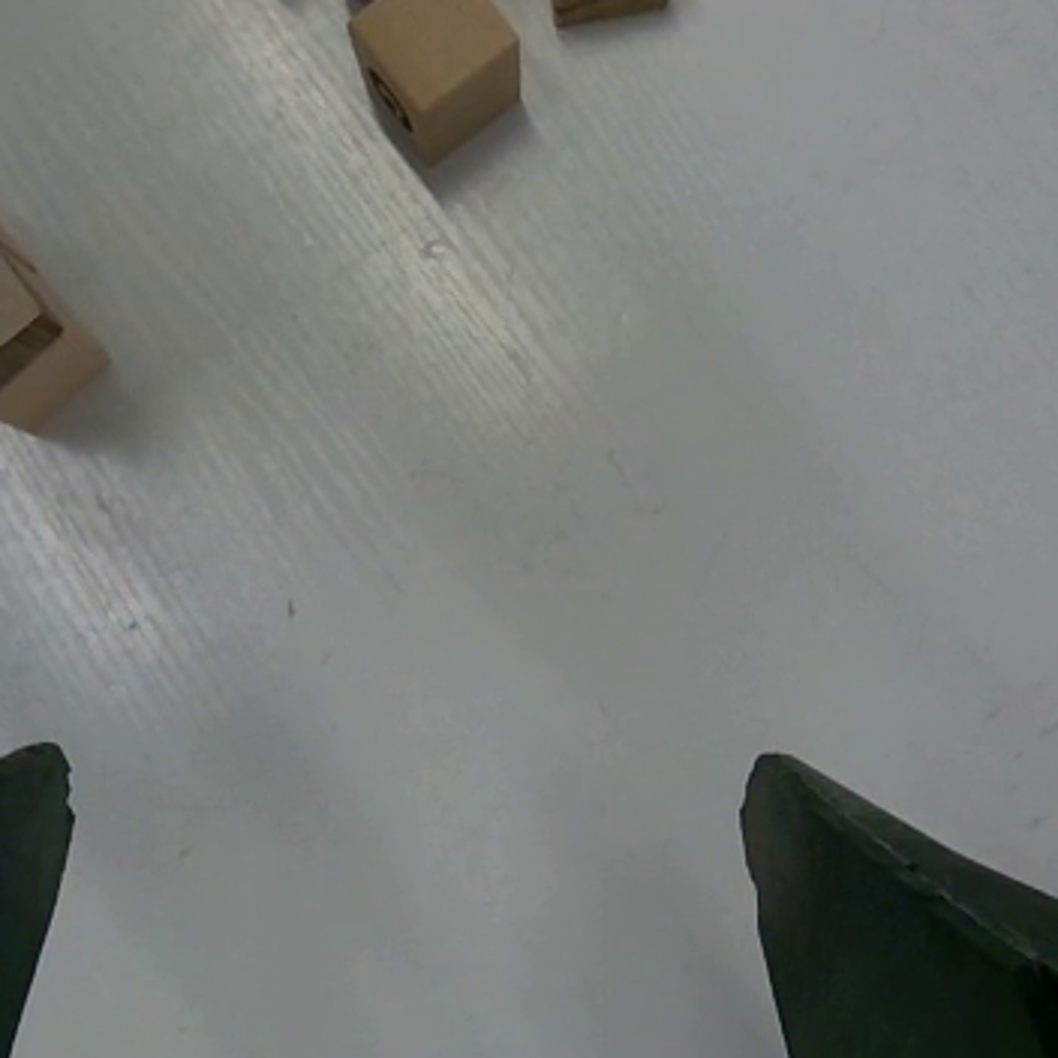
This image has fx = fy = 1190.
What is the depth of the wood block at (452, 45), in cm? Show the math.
Real span: about 3.4 cm
Edges: (381, 101), (498, 11)
Span in the image = sqrt((498 - 381)^2 + (101 - 11)^2) = 148 px
Depth = focal length * real span / span in the image = 1190 * 3.4 / 148 = 27.3 cm
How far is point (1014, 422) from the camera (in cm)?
29.0
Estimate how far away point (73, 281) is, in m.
0.310
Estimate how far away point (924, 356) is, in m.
0.292
